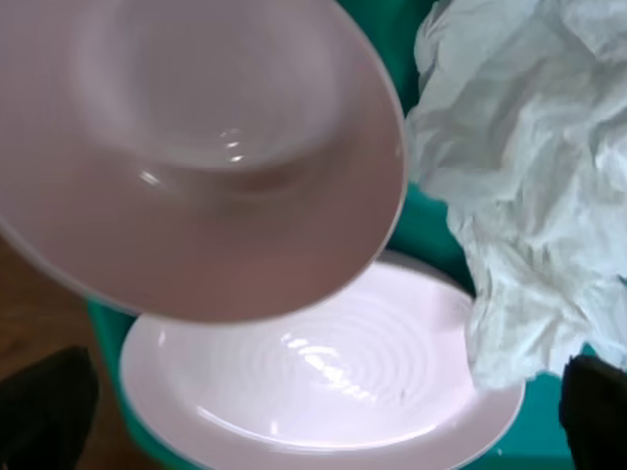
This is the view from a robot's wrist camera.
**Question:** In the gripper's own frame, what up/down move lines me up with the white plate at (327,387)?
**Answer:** Down by 0.135 m.

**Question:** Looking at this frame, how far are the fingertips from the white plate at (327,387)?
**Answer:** Approximately 0.182 m.

